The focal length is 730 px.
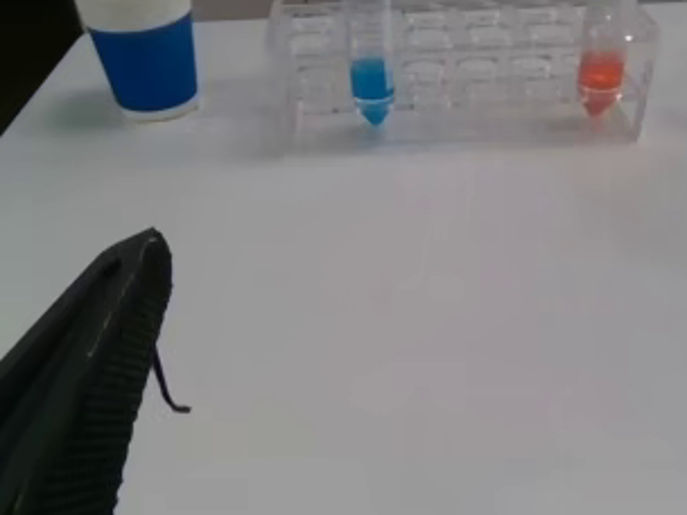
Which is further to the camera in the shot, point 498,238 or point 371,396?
point 498,238

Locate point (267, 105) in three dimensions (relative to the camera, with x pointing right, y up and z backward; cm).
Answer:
(-5.4, 11.0, -53.6)

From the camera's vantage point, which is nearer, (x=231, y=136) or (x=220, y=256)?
(x=220, y=256)

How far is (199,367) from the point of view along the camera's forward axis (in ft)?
1.111

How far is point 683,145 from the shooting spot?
46.0 cm

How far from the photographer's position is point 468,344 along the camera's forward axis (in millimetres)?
338

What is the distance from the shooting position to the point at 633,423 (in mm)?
297

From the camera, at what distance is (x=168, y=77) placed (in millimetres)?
512

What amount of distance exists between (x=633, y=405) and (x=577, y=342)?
42mm

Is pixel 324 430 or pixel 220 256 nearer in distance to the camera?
pixel 324 430

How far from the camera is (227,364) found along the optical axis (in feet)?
1.111

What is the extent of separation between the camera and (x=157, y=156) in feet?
1.607

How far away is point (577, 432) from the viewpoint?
0.296 metres

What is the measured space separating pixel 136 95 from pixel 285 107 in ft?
0.376

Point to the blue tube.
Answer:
(364, 55)

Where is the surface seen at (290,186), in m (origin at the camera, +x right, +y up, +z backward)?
(-0.032, 0.043, -0.450)

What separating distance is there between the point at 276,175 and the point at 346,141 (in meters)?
0.055

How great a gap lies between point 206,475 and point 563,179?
0.274 meters
